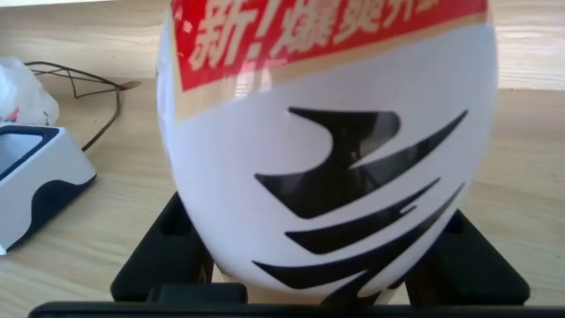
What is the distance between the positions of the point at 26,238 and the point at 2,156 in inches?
3.50

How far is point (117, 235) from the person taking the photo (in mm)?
256

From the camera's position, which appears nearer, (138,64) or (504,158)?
(504,158)

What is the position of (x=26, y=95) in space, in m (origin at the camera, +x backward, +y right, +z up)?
(-0.427, -0.385, 0.095)

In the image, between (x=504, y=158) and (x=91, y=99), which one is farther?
(x=91, y=99)

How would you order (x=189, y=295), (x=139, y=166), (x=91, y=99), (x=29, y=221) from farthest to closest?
(x=91, y=99), (x=139, y=166), (x=29, y=221), (x=189, y=295)

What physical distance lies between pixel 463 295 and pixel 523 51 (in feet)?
1.476

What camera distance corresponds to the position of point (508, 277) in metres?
0.069

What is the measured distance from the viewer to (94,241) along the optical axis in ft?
0.830

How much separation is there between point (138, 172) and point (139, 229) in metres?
0.090

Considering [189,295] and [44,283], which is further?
[44,283]

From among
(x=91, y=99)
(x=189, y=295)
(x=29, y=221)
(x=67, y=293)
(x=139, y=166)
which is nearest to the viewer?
(x=189, y=295)

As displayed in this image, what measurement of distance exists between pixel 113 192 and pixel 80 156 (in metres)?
0.056

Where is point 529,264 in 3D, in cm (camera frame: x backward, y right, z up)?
(-20.2, 17.2, -7.4)

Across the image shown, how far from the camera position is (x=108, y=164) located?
348 mm

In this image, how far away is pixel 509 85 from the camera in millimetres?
401

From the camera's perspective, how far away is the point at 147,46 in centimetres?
57.0

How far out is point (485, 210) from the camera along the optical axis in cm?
24.1

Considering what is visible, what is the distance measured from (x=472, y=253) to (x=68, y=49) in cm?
83.1

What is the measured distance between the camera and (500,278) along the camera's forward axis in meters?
0.068

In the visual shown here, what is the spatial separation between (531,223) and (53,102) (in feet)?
2.119

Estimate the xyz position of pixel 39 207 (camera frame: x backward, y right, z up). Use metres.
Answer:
(-0.272, -0.233, -0.046)

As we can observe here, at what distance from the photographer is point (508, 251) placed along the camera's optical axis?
0.691 feet
